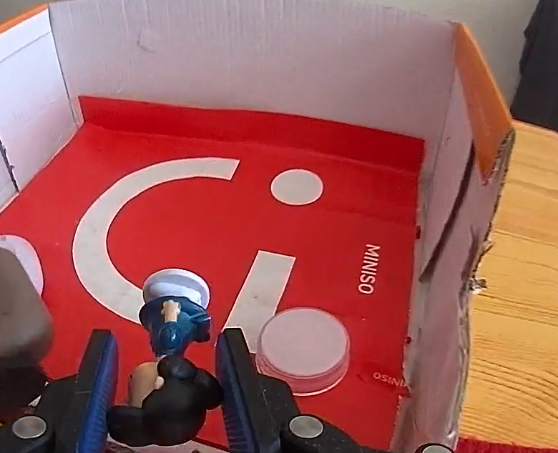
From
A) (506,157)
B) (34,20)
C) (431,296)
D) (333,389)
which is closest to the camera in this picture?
(506,157)

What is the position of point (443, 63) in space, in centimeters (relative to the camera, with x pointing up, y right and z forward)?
(9.0, 9.9, 22.9)

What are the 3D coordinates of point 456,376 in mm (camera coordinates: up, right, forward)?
(-47, 61, 131)

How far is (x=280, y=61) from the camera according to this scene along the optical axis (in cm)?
26.2

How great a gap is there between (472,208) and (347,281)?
0.079m

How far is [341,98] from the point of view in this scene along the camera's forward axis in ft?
0.873

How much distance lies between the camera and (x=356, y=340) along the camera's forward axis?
0.193 m

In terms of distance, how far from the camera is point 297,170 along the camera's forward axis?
284 millimetres

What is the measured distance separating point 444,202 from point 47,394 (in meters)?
0.196

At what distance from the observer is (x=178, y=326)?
11.6cm

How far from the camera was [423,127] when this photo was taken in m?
0.260

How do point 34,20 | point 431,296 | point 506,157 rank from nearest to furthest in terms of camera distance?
1. point 506,157
2. point 431,296
3. point 34,20

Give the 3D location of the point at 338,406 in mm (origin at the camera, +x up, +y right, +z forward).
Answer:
(-70, 27, 165)

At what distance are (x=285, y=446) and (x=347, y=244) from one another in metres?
0.171

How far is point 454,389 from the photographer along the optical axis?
127 mm

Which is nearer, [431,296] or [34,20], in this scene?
[431,296]

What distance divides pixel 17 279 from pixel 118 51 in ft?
0.710

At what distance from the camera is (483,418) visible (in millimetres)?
177

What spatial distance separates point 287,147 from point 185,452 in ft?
0.723

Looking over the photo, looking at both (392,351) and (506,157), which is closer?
(506,157)

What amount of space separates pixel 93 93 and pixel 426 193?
24.7 centimetres

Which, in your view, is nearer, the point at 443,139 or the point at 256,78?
the point at 443,139

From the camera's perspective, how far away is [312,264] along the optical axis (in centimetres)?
23.1
